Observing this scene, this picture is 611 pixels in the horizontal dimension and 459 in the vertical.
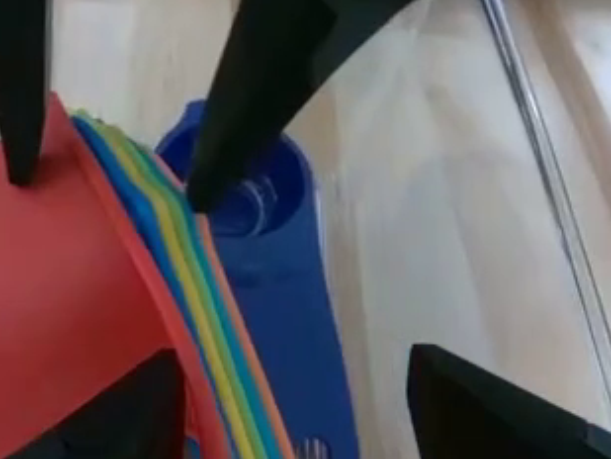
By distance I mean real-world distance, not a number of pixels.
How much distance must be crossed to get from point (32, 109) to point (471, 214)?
185 millimetres

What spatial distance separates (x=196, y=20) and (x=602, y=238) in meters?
0.194

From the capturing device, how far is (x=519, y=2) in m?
0.350

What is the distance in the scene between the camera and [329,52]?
0.117 metres

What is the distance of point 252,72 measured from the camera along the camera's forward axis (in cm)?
11.7

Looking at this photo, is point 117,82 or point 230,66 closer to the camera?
point 230,66

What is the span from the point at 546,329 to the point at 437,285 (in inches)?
1.60

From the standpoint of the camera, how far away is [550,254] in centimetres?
25.5

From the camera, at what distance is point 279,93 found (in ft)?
0.395

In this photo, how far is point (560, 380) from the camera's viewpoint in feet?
0.731

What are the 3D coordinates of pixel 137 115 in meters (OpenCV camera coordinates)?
(-0.066, -0.045, 0.249)

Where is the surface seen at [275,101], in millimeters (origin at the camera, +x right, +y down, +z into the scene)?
(-6, -24, 121)

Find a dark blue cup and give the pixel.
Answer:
(281,260)

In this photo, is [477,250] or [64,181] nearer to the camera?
[64,181]

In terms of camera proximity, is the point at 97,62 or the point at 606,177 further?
the point at 606,177

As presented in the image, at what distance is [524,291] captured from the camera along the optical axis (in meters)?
0.241

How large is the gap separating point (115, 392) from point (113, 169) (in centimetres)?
5.7

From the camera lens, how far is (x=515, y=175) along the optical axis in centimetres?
27.5
